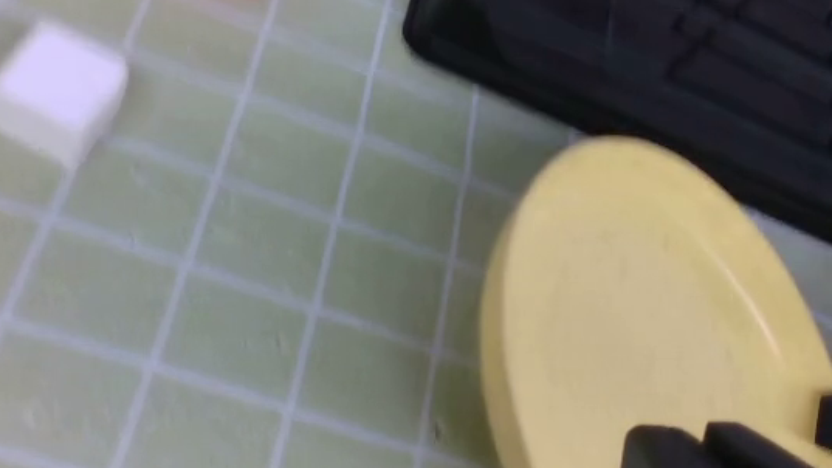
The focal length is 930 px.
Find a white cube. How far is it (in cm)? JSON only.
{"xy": [59, 90], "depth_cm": 32.1}
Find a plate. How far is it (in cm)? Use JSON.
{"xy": [646, 340], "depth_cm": 34.8}
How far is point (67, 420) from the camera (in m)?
0.29
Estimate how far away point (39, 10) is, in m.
0.37
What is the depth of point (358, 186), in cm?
37.4
